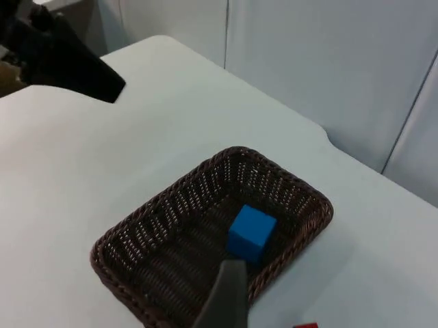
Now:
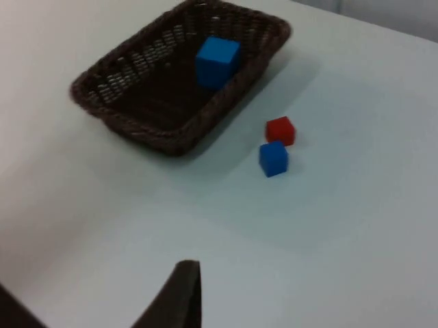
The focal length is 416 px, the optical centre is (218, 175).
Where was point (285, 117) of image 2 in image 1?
[315, 324]
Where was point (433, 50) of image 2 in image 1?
out of view
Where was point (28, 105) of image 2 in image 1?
[48, 237]
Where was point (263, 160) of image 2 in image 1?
out of view
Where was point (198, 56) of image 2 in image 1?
[231, 228]
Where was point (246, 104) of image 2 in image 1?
[273, 282]
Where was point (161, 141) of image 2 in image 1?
out of view
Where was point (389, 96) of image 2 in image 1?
[427, 304]
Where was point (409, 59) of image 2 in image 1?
out of view
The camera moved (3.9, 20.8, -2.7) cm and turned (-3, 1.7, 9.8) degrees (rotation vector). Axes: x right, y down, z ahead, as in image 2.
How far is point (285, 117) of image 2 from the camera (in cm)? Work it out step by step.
Match in image 1: (315, 324)
Lens distortion: small
Without the rotation = (315, 324) rotated by (3, -1.7, -9.8) degrees = (322, 282)
Disparity in y = 282 − 117 = 165 px
Pixels from centre = 282 − 175 = 107 px
Depth = (focal length × move down − pixels from centre × move ahead) / disparity = (416 × 20.8 − 107 × (-2.7)) / 165 = (8652.8 − (-288.9)) / 165 = 8941.7 / 165 = 54.2 cm
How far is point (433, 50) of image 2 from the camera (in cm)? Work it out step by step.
Match in image 1: out of view, so can't triangulate
Depth by eye ≈ 67.3 cm
